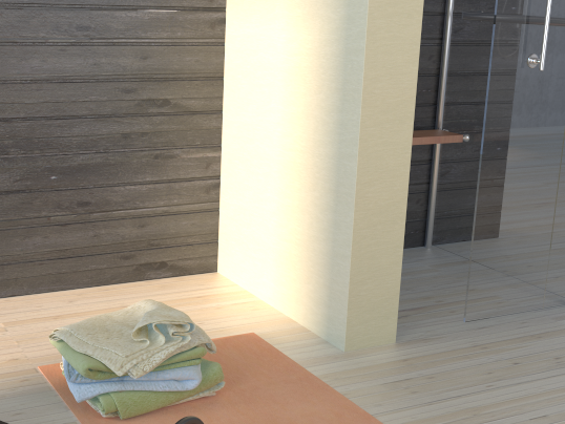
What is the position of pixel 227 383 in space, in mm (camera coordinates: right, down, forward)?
(-157, 487, 2635)

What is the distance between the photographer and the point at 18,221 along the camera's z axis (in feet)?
10.5

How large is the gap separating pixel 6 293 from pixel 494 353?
1.66 m

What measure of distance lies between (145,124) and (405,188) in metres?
1.02

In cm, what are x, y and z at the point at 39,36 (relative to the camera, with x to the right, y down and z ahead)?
(-81, -59, 308)

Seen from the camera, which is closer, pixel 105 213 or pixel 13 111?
pixel 13 111

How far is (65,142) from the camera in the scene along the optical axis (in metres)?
3.21

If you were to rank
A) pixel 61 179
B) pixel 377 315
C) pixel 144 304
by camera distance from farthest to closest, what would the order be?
pixel 61 179 → pixel 377 315 → pixel 144 304

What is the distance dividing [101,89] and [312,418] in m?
1.44

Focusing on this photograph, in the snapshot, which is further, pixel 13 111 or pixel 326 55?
pixel 13 111

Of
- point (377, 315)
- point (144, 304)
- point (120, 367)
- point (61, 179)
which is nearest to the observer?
point (120, 367)

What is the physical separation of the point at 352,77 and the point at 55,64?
3.45 ft

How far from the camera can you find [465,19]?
12.4ft

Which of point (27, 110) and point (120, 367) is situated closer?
point (120, 367)

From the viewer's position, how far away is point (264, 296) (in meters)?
3.34

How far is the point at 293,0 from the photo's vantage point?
3.01 m

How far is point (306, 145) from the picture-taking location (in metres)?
3.01

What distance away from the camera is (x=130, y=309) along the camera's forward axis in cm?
271

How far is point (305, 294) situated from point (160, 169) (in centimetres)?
76

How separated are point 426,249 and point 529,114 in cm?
113

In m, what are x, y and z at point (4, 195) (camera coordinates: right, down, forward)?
(-0.95, -0.06, 3.14)

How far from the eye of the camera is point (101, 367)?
237 centimetres

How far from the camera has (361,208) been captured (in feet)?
9.27
